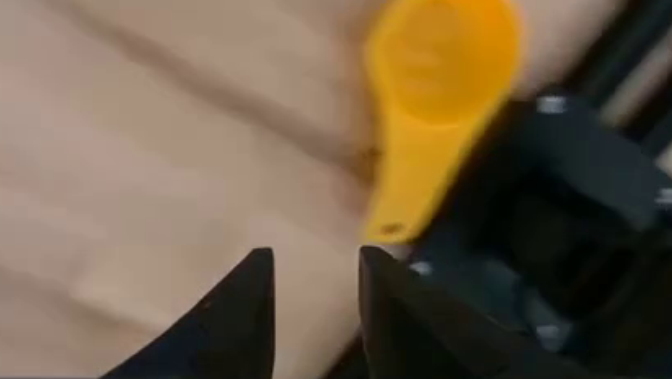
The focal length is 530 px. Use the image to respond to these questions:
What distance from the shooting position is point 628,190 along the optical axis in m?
0.296

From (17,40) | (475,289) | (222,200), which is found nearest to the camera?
(17,40)

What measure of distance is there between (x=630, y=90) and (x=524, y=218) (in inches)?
3.34

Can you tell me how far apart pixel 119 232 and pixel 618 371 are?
0.714ft

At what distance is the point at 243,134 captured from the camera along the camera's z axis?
254mm

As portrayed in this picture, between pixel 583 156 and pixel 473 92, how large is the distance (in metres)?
0.078

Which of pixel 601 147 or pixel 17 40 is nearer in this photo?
pixel 17 40

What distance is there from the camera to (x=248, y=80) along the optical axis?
0.243 m

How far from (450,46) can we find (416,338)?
186 mm

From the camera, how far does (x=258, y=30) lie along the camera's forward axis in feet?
0.769

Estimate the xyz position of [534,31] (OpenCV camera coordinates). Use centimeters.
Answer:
(9.7, -7.8, 27.3)

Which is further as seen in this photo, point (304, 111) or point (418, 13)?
point (304, 111)

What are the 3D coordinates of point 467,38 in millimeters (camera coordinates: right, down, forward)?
(56, -66, 237)

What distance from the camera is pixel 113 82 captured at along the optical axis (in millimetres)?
226

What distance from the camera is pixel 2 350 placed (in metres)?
0.269

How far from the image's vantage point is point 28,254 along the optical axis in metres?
0.249

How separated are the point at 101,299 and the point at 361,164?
0.154 m

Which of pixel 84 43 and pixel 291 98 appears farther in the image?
pixel 291 98

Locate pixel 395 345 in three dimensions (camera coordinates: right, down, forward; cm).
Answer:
(0.9, 2.4, 8.6)

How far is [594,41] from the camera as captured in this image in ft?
0.931

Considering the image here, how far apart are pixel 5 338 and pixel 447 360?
28.0cm

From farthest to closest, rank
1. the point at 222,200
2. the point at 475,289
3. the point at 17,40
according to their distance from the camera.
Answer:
the point at 475,289, the point at 222,200, the point at 17,40

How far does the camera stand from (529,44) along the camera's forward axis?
0.276 m
